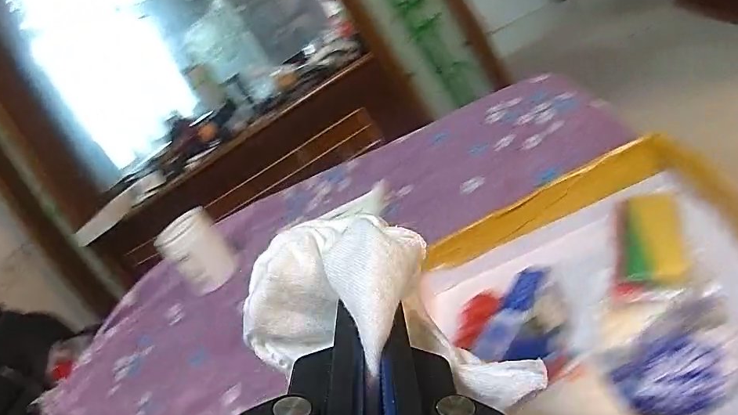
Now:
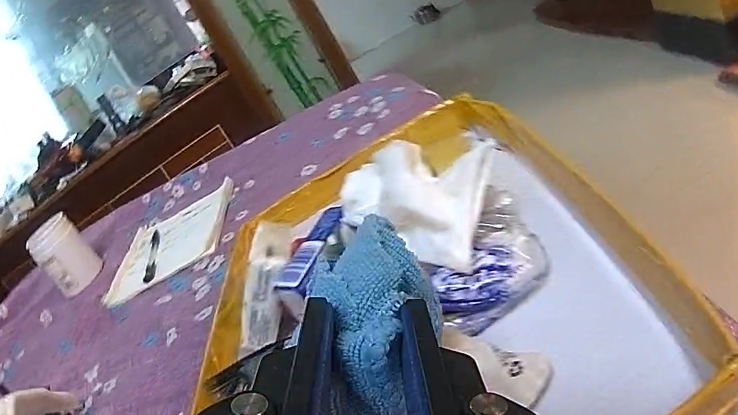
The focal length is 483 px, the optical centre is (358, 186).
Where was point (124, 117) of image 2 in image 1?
[260, 97]
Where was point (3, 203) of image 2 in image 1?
[129, 178]
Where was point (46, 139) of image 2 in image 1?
[176, 117]
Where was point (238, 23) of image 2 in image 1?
[379, 4]
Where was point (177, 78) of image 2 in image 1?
[316, 59]
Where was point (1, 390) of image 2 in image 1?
[123, 386]
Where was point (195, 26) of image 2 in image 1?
[333, 5]
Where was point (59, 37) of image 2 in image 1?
[188, 14]
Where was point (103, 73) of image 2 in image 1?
[238, 51]
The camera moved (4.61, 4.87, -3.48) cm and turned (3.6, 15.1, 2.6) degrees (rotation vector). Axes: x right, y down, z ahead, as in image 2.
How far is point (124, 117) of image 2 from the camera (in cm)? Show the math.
Same point in image 1: (260, 97)
Lens distortion: too large to triangulate
Depth: about 136.4 cm
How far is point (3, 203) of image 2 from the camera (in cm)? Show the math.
Same point in image 1: (129, 178)
Lens distortion: too large to triangulate
Depth: about 135.2 cm
